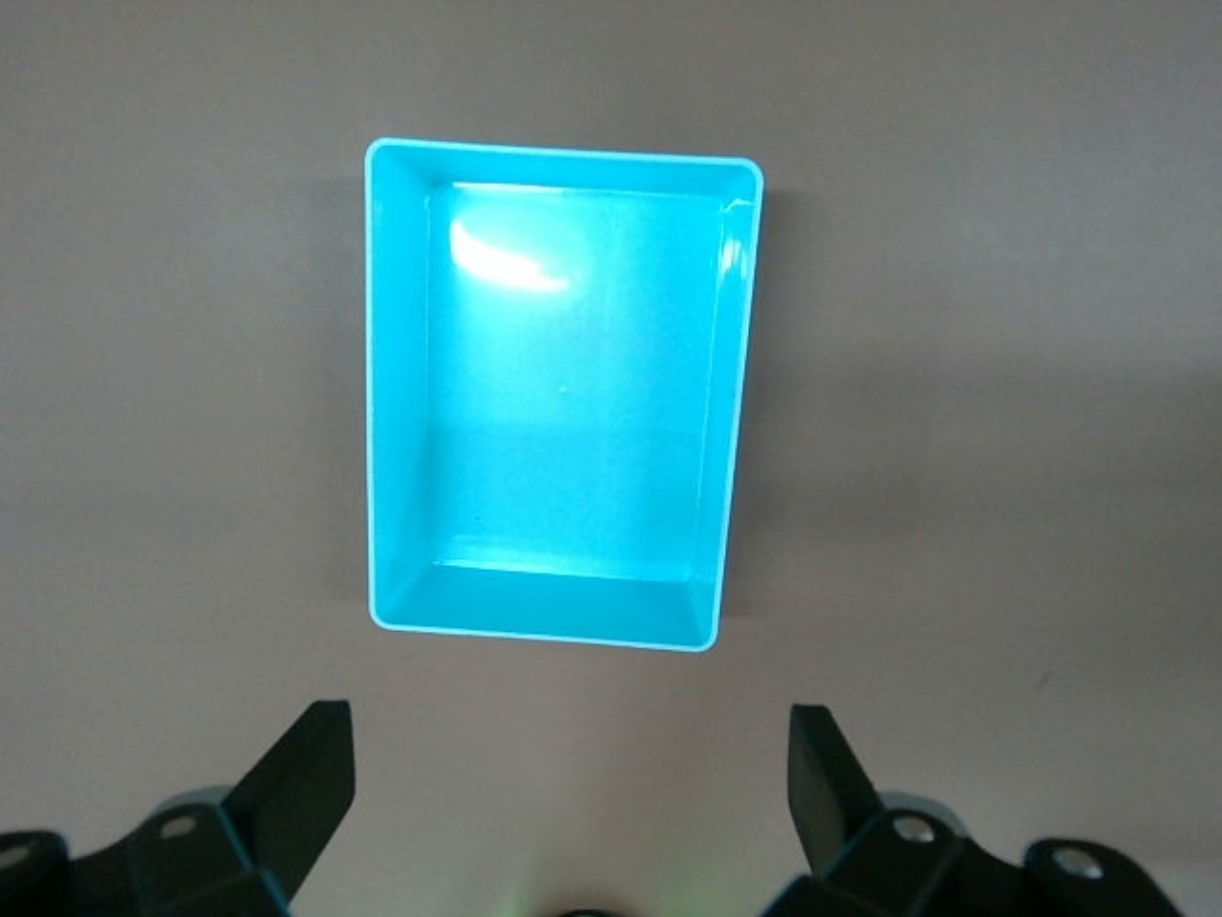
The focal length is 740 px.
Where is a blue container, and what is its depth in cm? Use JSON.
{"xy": [562, 291], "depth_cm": 55.8}
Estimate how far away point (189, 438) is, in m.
0.592
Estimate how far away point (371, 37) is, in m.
0.521
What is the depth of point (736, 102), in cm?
52.5
